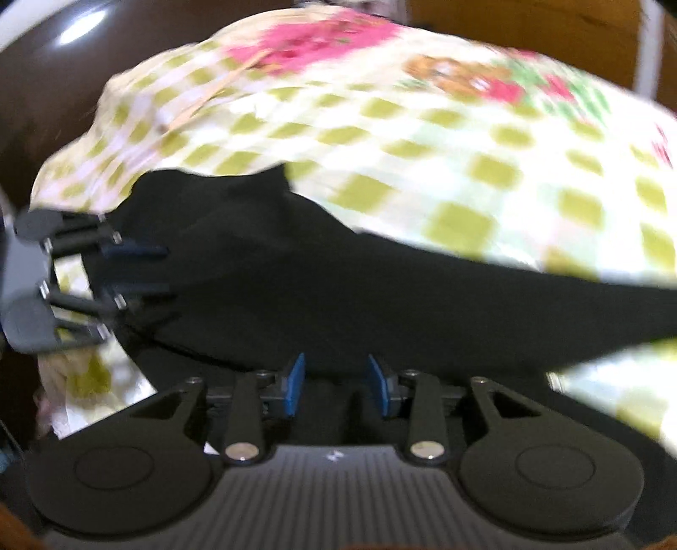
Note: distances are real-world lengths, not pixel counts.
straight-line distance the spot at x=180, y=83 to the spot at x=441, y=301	31.1in.
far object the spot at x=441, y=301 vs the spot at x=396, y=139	The spot at x=396, y=139.
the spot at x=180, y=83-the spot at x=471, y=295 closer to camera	The spot at x=471, y=295.
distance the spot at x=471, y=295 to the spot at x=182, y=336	8.6in.
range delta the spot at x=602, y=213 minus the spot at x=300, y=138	-8.0in.
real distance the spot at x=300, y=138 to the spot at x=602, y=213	16.1in.
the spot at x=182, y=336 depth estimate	9.0in.
